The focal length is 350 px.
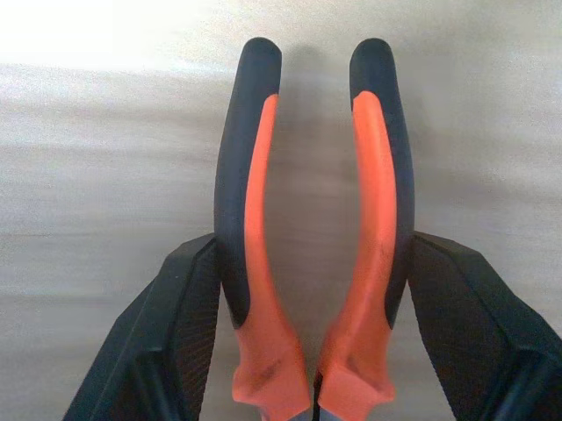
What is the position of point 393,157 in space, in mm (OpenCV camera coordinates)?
(29, -13, 84)

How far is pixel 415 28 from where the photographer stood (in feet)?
0.425

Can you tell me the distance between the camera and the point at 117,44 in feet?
0.389

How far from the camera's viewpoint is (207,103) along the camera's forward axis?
11.9 cm

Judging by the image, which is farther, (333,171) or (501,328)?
(333,171)

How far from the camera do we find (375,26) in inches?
5.03

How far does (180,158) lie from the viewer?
11.7cm

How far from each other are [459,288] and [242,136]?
59mm

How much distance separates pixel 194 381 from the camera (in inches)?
2.66

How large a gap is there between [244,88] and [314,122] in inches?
1.45

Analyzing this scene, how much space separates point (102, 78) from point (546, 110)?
0.162 meters

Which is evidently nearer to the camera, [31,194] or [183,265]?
[183,265]

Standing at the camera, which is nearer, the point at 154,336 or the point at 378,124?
the point at 154,336

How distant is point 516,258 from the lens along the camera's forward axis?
0.120 meters

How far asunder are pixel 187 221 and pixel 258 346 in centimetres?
4.9

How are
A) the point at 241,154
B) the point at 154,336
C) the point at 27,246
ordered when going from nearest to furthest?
1. the point at 154,336
2. the point at 241,154
3. the point at 27,246

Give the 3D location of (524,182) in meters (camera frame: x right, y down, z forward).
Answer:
(0.090, -0.010, 0.124)

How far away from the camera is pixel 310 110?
0.119m

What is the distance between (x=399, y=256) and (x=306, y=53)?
0.080 meters

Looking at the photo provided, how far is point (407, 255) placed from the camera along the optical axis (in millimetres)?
84

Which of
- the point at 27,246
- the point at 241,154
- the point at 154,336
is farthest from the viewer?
the point at 27,246

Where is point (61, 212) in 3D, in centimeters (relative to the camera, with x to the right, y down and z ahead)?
(-7.1, 0.1, 11.3)

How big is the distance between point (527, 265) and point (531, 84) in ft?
0.224
